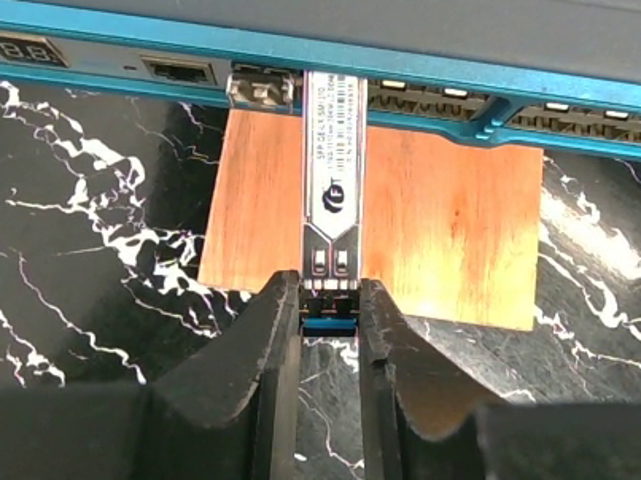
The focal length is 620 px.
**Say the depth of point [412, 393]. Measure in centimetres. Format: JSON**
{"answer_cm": 7.8}

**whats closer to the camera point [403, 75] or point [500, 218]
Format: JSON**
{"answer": "point [403, 75]"}

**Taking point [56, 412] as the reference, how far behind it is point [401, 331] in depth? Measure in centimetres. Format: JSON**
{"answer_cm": 7.1}

